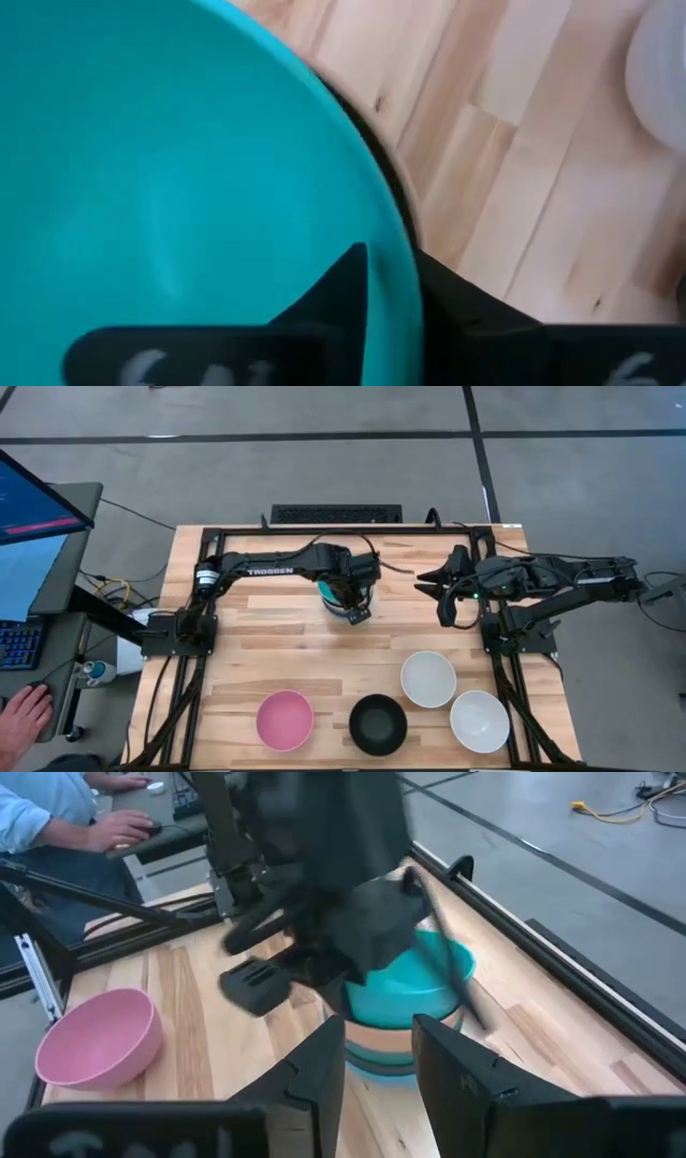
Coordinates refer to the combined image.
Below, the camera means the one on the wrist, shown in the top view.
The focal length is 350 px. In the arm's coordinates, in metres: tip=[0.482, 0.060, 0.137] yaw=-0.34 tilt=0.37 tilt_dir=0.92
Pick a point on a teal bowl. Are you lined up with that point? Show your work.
Teal bowl: at (162, 161)
Where the gripper would land: (339, 224)
Error right in the picture ≈ -0.079 m
Error up in the picture ≈ 0.032 m
Picture right, in the arm's axes = (cos(yaw), sin(yaw)) = (cos(-0.34), sin(-0.34)) = (0.943, -0.333)
Picture up, in the arm's axes = (-sin(yaw), cos(yaw)) = (0.333, 0.943)
Move = error right * picture right + error up * picture up = -0.079 * (0.943, -0.333) + 0.032 * (0.333, 0.943) = (-0.064, 0.056) m
Goal = tip + move = (0.482, 0.060) + (-0.064, 0.056) = (0.418, 0.116) m
Distance to move = sqrt((-0.064)^2 + 0.056^2) = 0.085 m
Lined up (within 0.02 m)? 0.085 >= 0.02, so no
